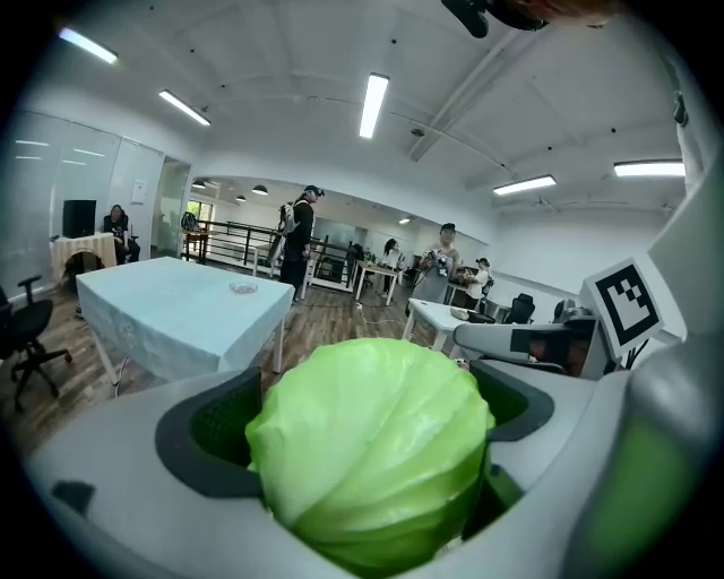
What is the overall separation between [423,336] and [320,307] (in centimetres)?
171.2

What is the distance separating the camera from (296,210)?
2.01 metres

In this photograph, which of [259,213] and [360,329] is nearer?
[360,329]

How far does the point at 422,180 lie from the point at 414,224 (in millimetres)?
3001

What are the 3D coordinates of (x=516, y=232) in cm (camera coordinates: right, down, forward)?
(375.3, -134.9, 329.0)

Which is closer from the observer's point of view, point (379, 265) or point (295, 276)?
point (295, 276)

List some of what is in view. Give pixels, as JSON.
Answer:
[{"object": "cabbage", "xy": [372, 435]}]

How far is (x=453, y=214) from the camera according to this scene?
3.66 metres

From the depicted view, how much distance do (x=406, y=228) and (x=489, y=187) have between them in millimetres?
3399

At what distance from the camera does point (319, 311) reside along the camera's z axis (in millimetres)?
2529

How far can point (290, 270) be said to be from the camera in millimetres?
2269

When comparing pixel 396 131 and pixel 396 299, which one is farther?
pixel 396 299

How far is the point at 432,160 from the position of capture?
10.249 feet

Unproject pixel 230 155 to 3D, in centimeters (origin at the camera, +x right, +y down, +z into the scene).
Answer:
(-295.5, -289.2, 259.1)

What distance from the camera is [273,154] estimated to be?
2.78m

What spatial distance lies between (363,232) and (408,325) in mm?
5152

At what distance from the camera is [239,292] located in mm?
781

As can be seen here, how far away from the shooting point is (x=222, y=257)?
348.3 centimetres
